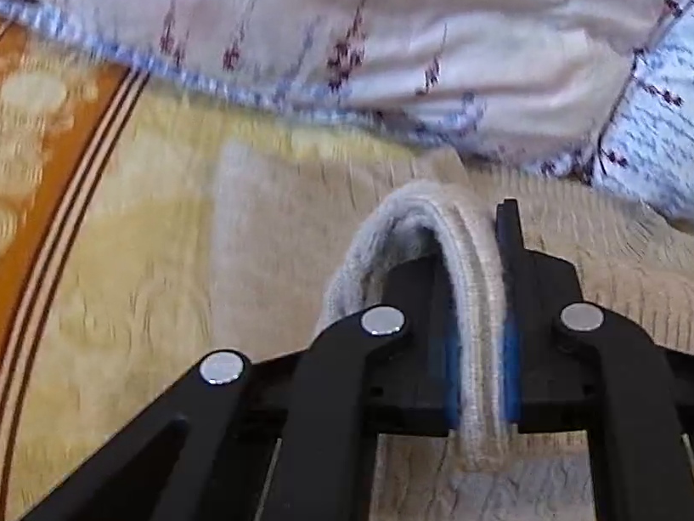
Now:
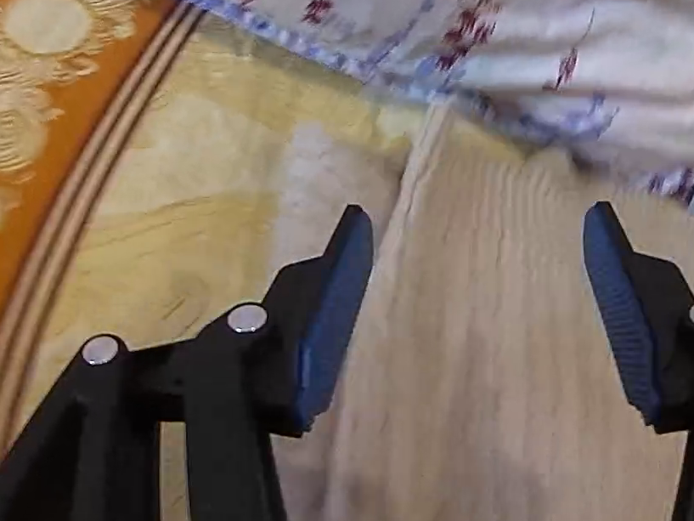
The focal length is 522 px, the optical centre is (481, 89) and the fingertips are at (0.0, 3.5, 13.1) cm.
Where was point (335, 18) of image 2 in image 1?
[244, 63]
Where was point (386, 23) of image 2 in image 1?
[281, 61]
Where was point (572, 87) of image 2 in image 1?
[441, 90]
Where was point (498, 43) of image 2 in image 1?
[370, 64]
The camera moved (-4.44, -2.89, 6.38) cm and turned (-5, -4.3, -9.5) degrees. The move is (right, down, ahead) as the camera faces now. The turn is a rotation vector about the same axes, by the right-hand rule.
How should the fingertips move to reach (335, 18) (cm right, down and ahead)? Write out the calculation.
In image 1: (244, 63)
Lens distortion: too large to triangulate
Depth by eye: about 22.0 cm
Right of the camera: about -6.4 cm
Down from the camera: about -3.1 cm
From the fingertips = (right, down, depth) - fingertips = (-6.4, -3.1, 22.0) - (0.0, 3.5, 13.1) = (-6.4, -6.6, 8.9) cm
Would closing now pinch that exact spot? no
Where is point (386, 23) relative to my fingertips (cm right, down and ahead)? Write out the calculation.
In image 1: (281, 61)
Lens distortion: too large to triangulate
Depth by eye: about 22.3 cm
Right of the camera = (x - centre x) * depth / focal length = (386 - 481) * 22.3 / 522 = -4.1 cm
Down from the camera = (y - centre y) * depth / focal length = (23 - 89) * 22.3 / 522 = -2.8 cm
From the fingertips = (right, down, depth) - fingertips = (-4.1, -2.8, 22.3) - (0.0, 3.5, 13.1) = (-4.1, -6.3, 9.2) cm
Would closing now pinch that exact spot? no
